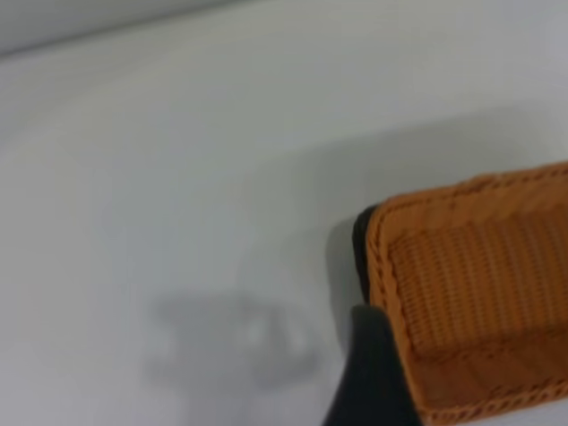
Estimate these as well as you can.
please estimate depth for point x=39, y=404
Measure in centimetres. 56.6 centimetres
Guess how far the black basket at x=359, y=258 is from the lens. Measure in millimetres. 568 millimetres
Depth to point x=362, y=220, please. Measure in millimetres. 602 millimetres
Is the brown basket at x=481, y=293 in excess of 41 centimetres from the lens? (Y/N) Y
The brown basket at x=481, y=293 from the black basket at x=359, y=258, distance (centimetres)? 13.5 centimetres
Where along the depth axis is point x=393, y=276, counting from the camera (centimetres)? 57.3 centimetres
